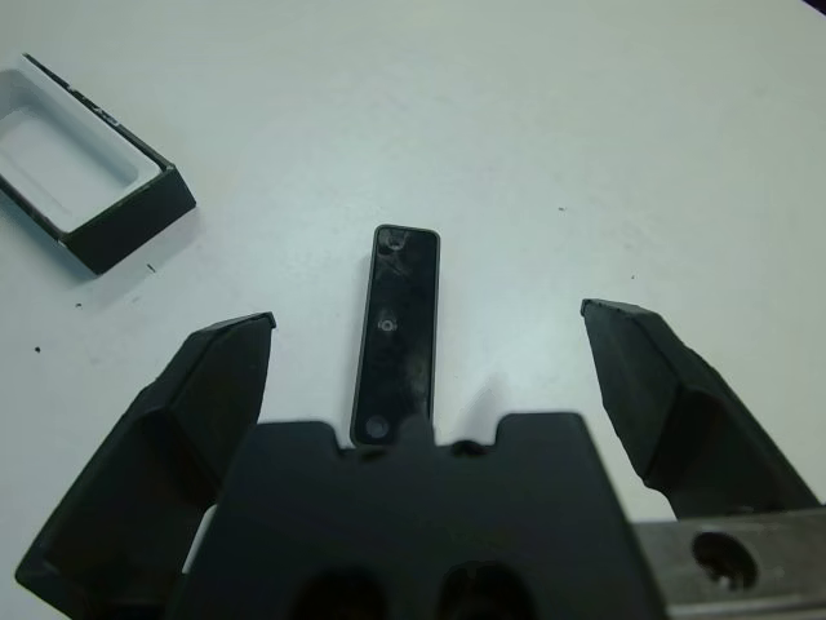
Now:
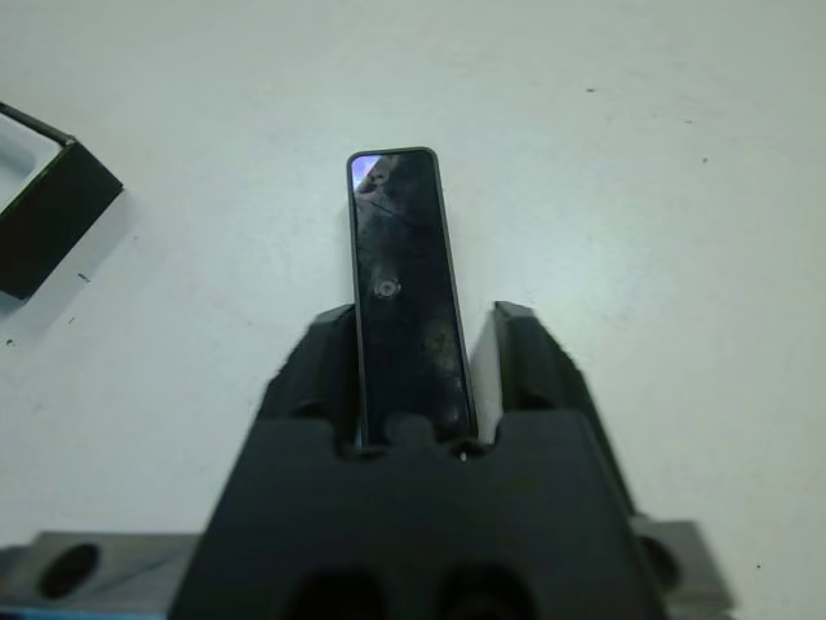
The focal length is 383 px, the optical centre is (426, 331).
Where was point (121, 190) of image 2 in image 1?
[194, 206]
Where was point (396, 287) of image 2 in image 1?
[394, 326]
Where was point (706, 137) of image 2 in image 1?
[638, 258]
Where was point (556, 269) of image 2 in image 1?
[511, 333]
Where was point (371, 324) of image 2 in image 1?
[370, 349]
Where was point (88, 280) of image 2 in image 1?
[154, 271]
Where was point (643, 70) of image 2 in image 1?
[603, 200]
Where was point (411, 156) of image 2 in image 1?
[421, 235]
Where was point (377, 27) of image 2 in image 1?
[414, 125]
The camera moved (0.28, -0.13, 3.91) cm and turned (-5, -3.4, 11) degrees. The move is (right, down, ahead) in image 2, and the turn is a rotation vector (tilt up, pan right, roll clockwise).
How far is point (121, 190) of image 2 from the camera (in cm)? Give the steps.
Match in image 1: (194, 206)
Lens distortion: small
Without the rotation = (194, 206) rotated by (5, 3.4, -11) degrees = (196, 218)
Disparity in x = 196 - 121 = 75 px
Pixels from centre = 196 - 426 = -230 px
Depth = (focal length * move right - pixels from centre * move ahead) / disparity = (383 * 0.28 - (-230) * 3.91) / 75 = (107.24 - (-899.3)) / 75 = 1006.54 / 75 = 13.4 cm
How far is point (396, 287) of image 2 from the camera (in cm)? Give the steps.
Match in image 1: (394, 326)
Lens distortion: small
Without the rotation = (394, 326) rotated by (5, 3.4, -11) degrees = (413, 297)
Disparity in x = 413 - 396 = 17 px
Pixels from centre = 413 - 426 = -13 px
Depth = (focal length * move right - pixels from centre * move ahead) / disparity = (383 * 0.28 - (-13) * 3.91) / 17 = (107.24 - (-50.83)) / 17 = 158.07 / 17 = 9.3 cm
